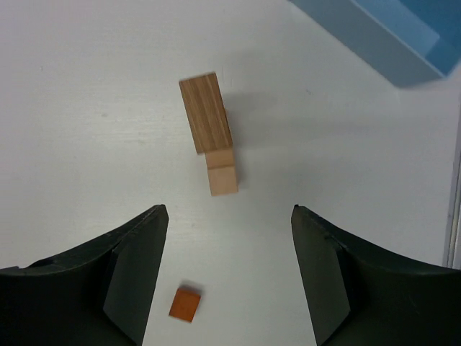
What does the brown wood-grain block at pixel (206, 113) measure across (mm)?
30 mm

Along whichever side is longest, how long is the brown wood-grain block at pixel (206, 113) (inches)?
2.3 in

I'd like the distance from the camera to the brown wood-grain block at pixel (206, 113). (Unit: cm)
22.4 cm

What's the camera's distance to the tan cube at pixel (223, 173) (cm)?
30.4 cm

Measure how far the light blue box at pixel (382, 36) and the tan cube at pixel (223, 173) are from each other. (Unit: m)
0.200 m

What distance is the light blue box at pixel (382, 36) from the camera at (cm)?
26.1 cm

